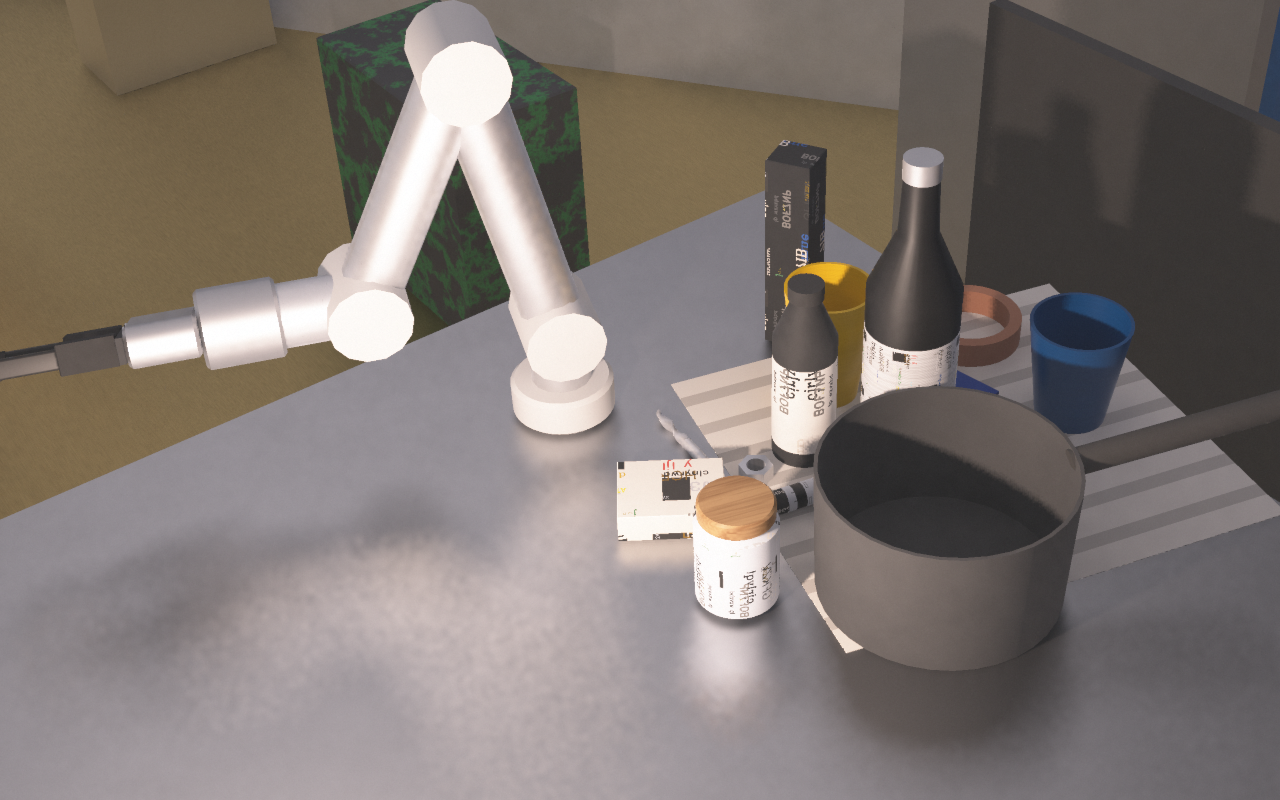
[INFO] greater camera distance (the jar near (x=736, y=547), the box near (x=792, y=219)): box
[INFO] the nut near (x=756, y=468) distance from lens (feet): 4.7
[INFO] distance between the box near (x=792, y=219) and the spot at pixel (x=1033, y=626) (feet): 1.4
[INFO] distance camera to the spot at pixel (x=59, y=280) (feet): 11.3
